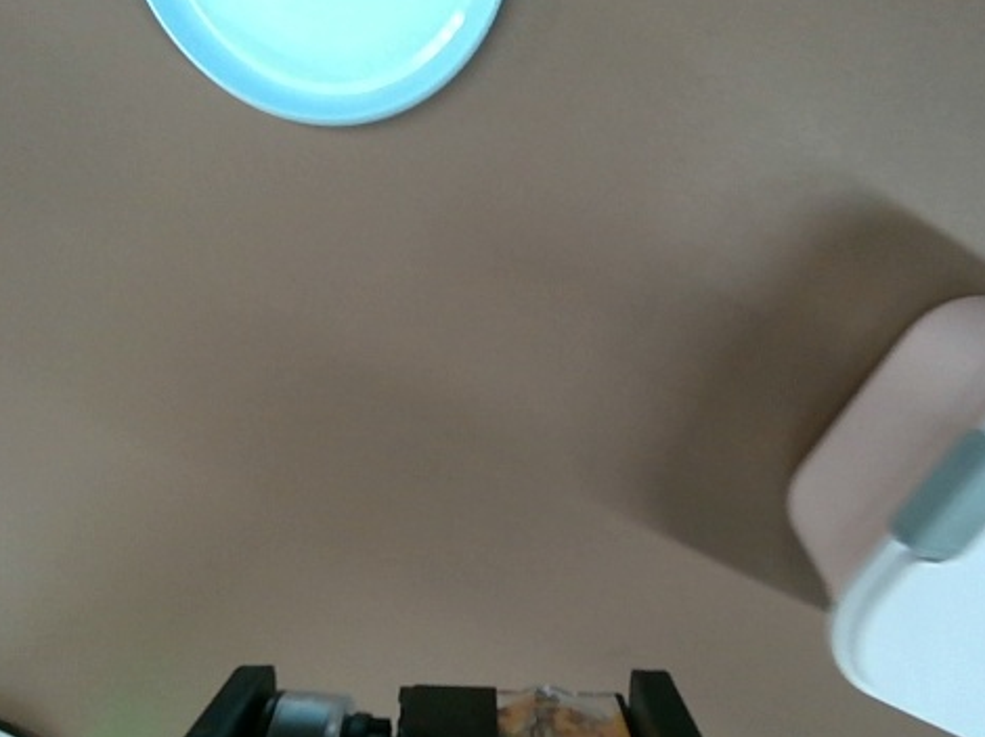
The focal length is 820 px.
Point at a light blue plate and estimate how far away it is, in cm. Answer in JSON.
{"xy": [325, 15], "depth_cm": 40.8}
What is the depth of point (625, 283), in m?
0.49
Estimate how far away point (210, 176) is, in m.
0.45
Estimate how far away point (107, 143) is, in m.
0.43
